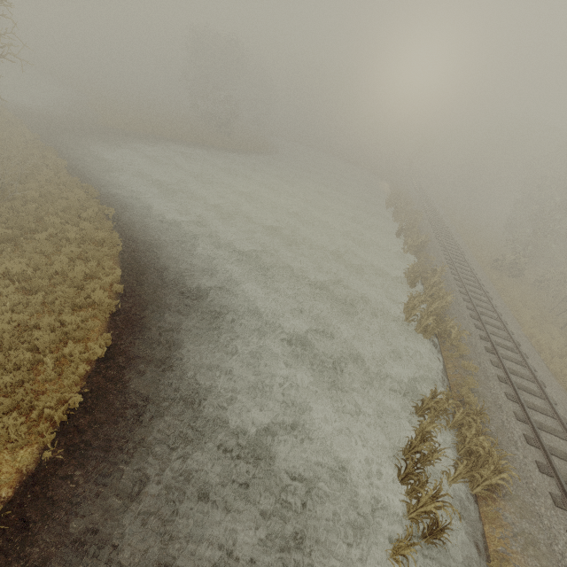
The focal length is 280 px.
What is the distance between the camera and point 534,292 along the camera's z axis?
24625 millimetres

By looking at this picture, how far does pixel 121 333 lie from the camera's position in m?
10.1

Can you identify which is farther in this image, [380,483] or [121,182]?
[121,182]

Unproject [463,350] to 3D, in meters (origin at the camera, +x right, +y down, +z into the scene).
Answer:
(8.70, 3.23, 13.69)

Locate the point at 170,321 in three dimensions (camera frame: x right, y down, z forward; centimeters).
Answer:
(-449, 150, 1127)

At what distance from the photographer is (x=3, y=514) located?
5.80m

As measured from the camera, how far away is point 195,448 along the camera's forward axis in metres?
7.86

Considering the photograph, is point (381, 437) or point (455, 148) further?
point (455, 148)

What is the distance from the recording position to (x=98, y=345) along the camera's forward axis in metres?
9.31

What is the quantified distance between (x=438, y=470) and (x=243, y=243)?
48.8 feet

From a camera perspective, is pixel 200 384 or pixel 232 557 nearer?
pixel 232 557

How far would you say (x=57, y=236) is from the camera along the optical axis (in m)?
13.6

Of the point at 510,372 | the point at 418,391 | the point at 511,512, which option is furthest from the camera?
the point at 510,372

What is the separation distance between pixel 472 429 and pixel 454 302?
419 inches

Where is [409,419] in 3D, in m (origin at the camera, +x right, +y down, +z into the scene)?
(4.80, 5.17, 10.78)

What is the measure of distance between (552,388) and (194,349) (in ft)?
54.5

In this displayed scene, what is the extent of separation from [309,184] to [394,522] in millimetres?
34315

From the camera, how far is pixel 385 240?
2678 centimetres

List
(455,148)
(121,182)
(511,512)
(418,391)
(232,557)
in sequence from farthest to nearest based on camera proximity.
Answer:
(455,148), (121,182), (418,391), (511,512), (232,557)

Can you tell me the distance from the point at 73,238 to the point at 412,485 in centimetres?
1663
